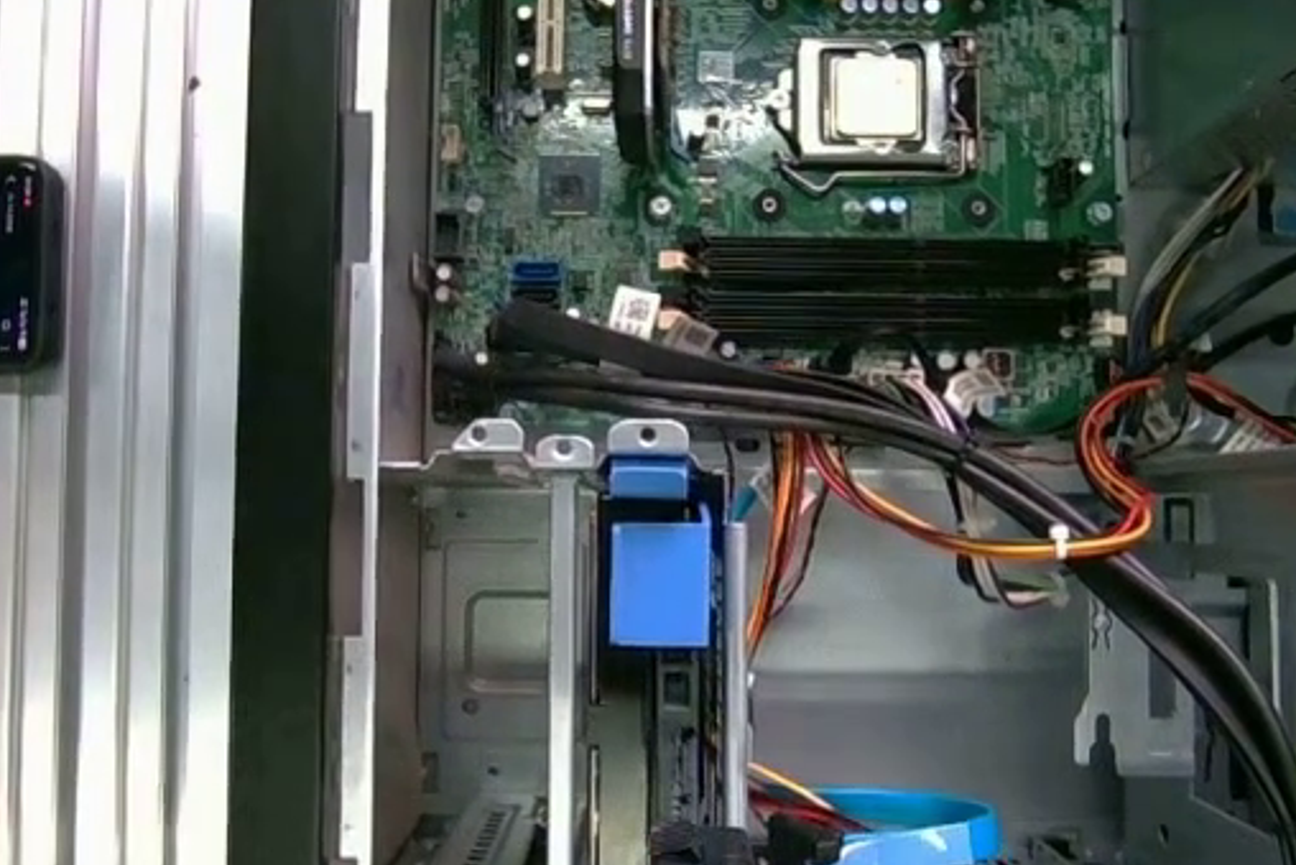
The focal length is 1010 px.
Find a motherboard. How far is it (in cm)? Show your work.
Location: (774, 100)
Opposite edges: (440, 135), (1116, 135)
Size in the image = 1116 - 440 = 676 px
Real size ≈ 24.4 cm
Distance = focal length × real size / size in the image = 1010 × 24.4 / 676 = 36.5 cm
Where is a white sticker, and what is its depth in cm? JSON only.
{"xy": [636, 304], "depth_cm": 28.9}
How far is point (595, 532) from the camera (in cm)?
21.9
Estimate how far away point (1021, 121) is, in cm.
36.3
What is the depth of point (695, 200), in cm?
36.1
